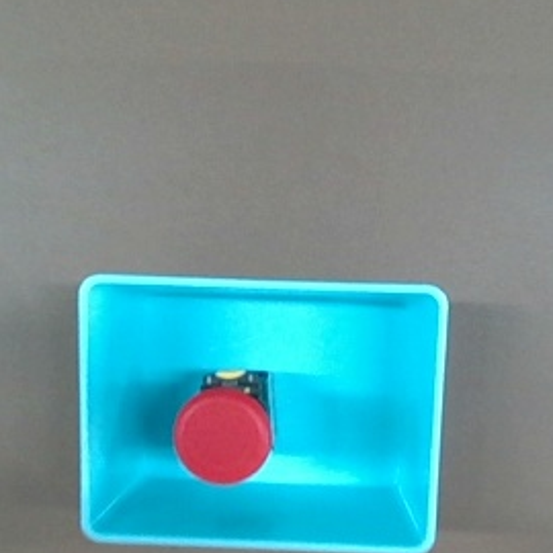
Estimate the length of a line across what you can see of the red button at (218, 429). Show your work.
Real size ≈ 3.8 cm
Endpoints: (172, 434), (270, 424)
Apparent size = √((270 − 172)² + (434 − 424)²) = 99 px
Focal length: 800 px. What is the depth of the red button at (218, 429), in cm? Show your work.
Distance = focal length × real size / apparent size = 800 × 3.8 / 99 = 30.7 cm
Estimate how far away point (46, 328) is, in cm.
38.3
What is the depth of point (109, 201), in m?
0.374
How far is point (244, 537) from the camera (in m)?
0.326
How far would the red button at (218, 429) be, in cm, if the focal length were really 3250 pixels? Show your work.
Distance = focal length × real size / apparent size = 3250 × 3.8 / 99 = 124.7 cm
